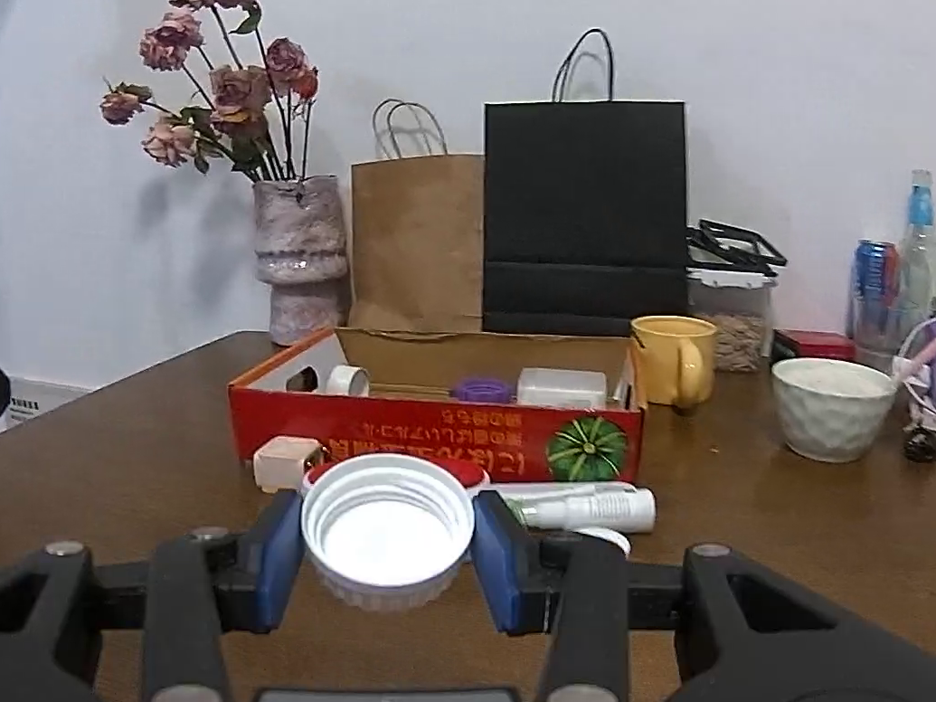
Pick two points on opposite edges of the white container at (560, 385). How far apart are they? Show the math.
Real size ~ 8.6 cm
Edge pixels: (515, 385), (606, 391)
Apparent size = sqrt((606 - 515)**2 + (391 - 385)**2) = 91 px
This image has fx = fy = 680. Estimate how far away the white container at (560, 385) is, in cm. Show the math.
Distance = focal length * real size / apparent size = 680 * 8.6 / 91 = 64.3 cm
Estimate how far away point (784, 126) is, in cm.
73.8
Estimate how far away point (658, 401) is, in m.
0.657
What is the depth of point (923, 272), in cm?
65.7
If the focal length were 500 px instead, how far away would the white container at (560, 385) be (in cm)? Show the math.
Distance = focal length * real size / apparent size = 500 * 8.6 / 91 = 47.3 cm
